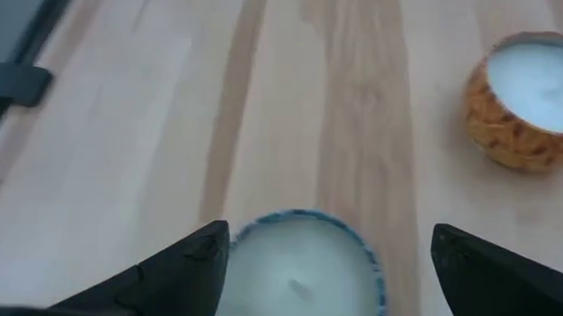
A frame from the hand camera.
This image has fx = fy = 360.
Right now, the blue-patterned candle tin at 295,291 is 2.7 cm from the gripper tips.
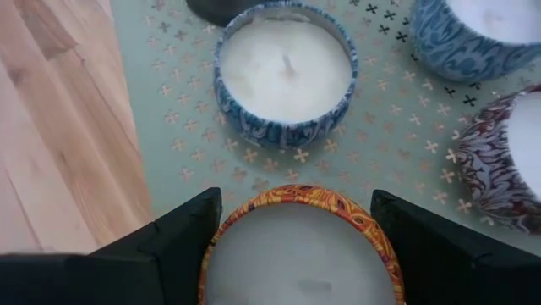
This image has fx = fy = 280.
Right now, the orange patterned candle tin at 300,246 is 3.4 cm from the gripper tips.
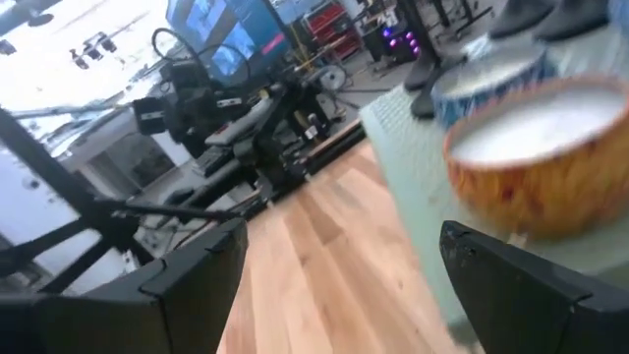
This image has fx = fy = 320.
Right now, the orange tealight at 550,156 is 6.7 cm from the gripper tips.
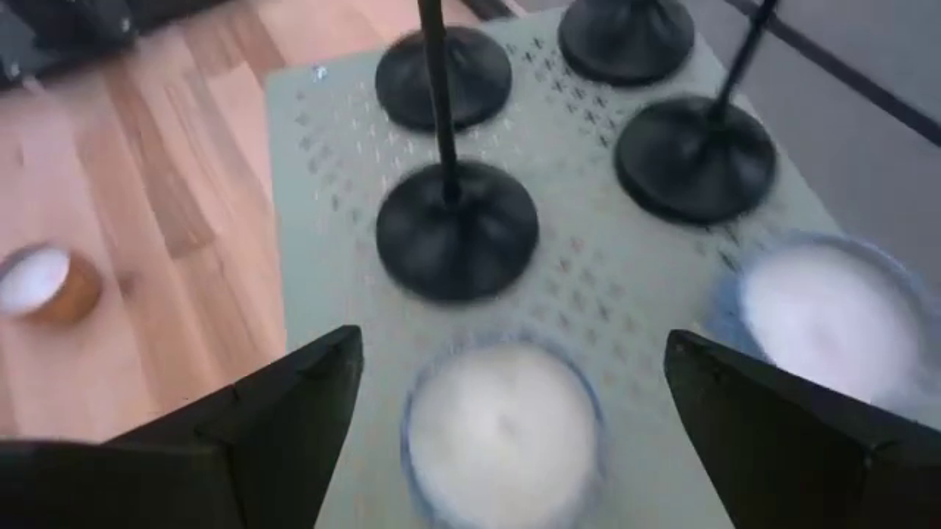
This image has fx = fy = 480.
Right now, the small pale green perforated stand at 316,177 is 15.4 cm from the gripper tips.
